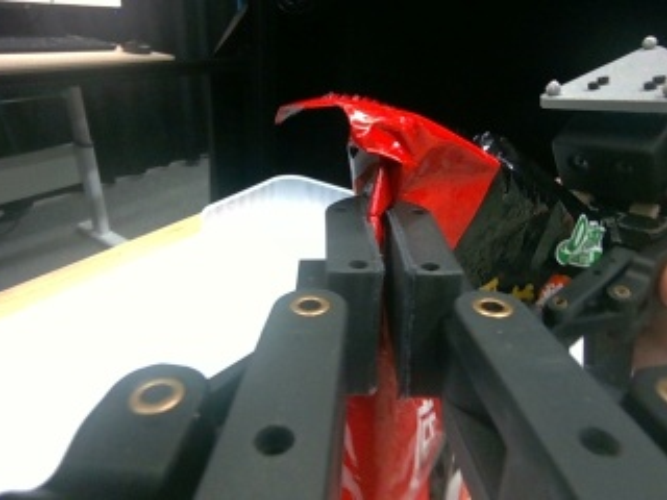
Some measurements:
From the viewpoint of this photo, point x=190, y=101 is 237.7 cm away.
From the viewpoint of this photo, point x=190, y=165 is 255.3 cm away.
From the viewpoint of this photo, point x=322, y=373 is 6.1 cm away.
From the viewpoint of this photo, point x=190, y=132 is 244.3 cm away.
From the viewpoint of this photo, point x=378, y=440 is 10.1 cm away.
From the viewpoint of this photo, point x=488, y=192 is 14.7 cm away.
